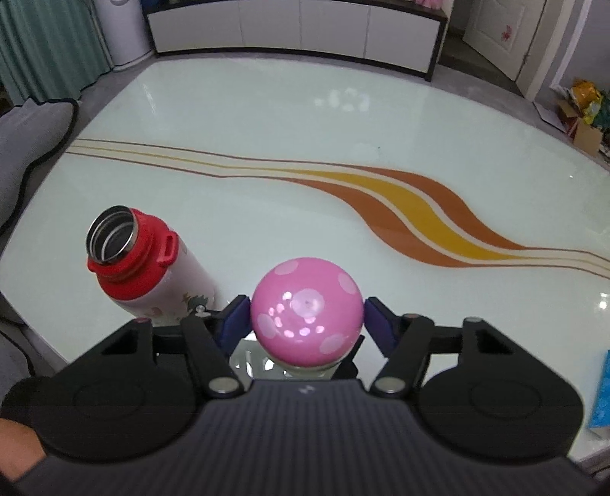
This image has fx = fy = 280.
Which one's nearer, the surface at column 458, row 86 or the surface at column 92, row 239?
surface at column 92, row 239
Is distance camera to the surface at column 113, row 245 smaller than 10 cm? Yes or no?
no
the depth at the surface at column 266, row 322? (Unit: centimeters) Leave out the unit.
12.9
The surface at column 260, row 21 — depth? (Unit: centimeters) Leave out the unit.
126.7
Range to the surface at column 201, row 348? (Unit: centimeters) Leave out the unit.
7.4
